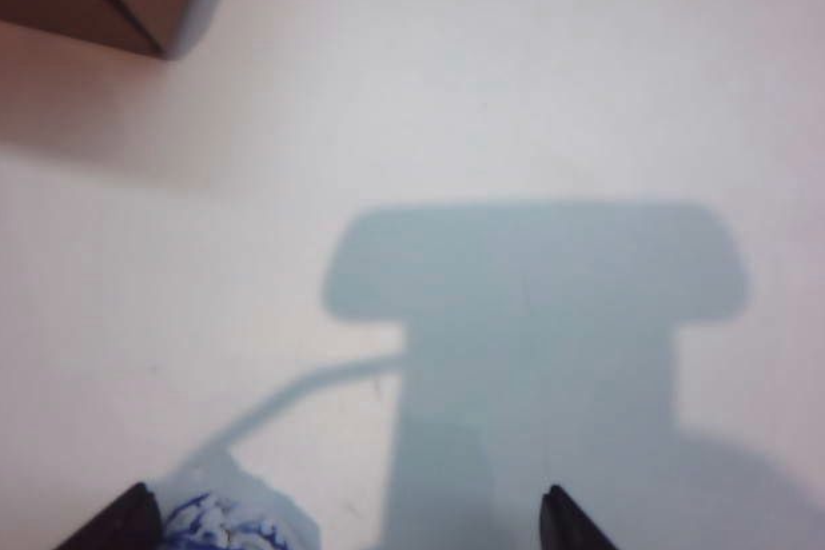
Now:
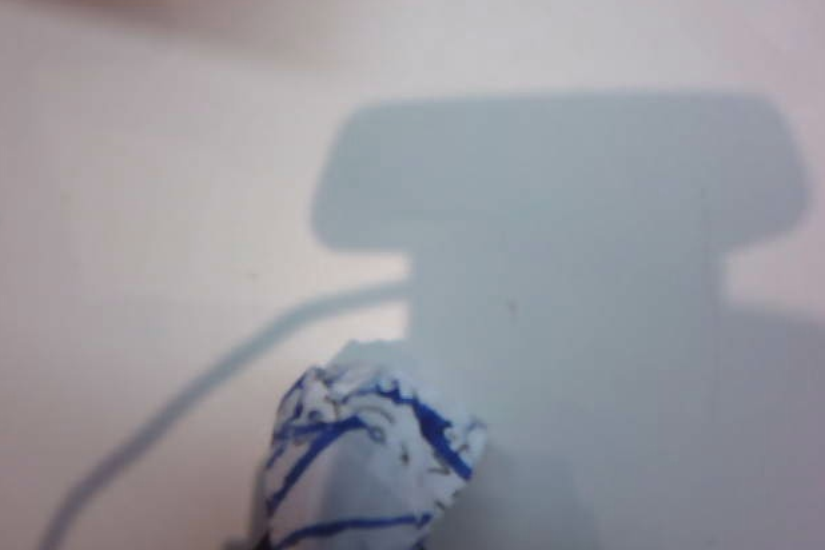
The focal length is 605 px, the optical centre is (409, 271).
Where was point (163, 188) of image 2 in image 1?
[74, 297]
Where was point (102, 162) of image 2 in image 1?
[21, 276]
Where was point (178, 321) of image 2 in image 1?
[83, 414]
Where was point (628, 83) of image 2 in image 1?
[457, 198]
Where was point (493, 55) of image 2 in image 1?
[351, 179]
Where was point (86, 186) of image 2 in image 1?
[6, 297]
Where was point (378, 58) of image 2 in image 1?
[259, 183]
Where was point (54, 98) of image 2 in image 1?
out of view
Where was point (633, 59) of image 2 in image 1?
[460, 180]
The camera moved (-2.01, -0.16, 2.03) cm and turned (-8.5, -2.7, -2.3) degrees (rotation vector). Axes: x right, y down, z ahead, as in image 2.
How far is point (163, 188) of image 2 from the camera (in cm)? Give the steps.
In image 1: (74, 297)
Lens distortion: small
Corrected for the turn = (74, 297) rotated by (8.5, 2.7, 2.3) degrees = (109, 195)
Parallax in x = 109 - 163 = -54 px
Pixels from centre = 109 - 409 = -300 px
Depth = (focal length × move right - pixels from centre × move ahead) / parallax = (605 × (-2.01) - (-300) × 2.03) / (-54) = (-1216.05 - (-609)) / (-54) = -607.05 / (-54) = 11.2 cm
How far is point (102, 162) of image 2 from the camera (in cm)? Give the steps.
In image 1: (21, 276)
Lens distortion: small
Corrected for the turn = (21, 276) rotated by (8.5, 2.7, 2.3) degrees = (58, 172)
Parallax in x = 58 - 102 = -44 px
Pixels from centre = 58 - 409 = -351 px
Depth = (focal length × move right - pixels from centre × move ahead) / parallax = (605 × (-2.01) - (-351) × 2.03) / (-44) = (-1216.05 - (-712.53)) / (-44) = -503.52 / (-44) = 11.4 cm
